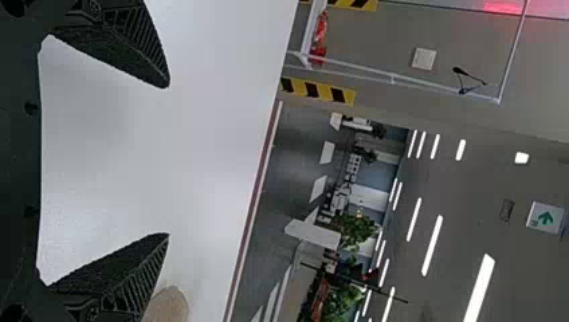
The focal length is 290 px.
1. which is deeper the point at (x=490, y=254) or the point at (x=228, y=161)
the point at (x=490, y=254)
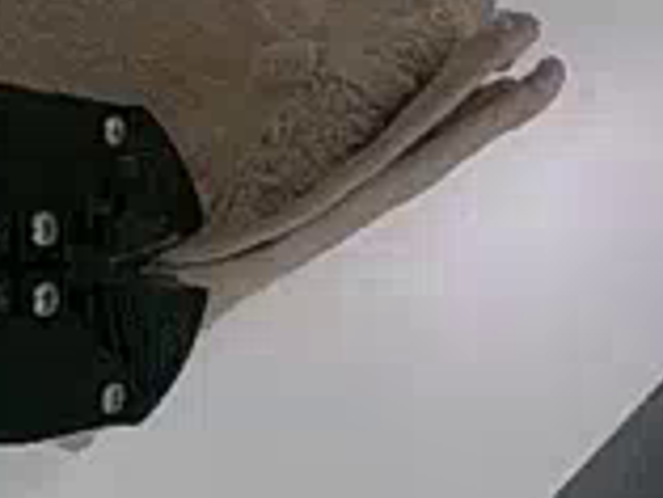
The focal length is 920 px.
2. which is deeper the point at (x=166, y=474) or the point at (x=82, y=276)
the point at (x=166, y=474)
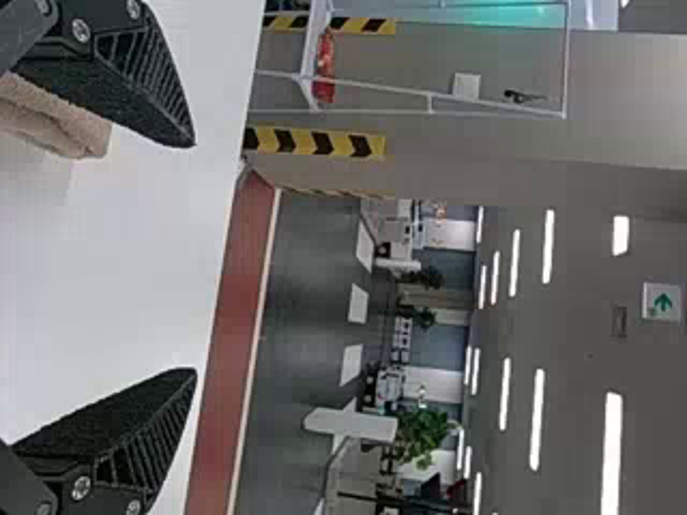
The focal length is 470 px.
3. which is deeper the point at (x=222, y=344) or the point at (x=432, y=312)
the point at (x=432, y=312)
